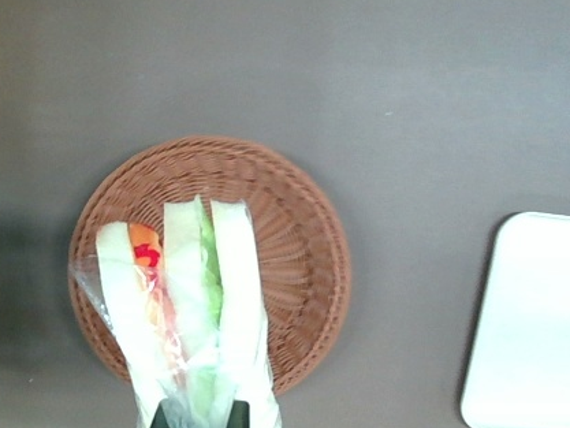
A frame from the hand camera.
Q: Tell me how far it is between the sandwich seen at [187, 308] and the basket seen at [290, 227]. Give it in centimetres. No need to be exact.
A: 41 centimetres
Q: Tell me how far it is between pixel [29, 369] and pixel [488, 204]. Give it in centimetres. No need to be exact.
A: 57 centimetres
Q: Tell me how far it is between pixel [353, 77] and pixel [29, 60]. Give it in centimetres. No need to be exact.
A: 35 centimetres
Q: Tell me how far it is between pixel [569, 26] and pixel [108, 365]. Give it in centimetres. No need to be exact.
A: 60 centimetres
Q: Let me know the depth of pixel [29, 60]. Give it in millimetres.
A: 559 millimetres
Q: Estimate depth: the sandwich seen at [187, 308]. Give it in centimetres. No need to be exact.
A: 17 centimetres
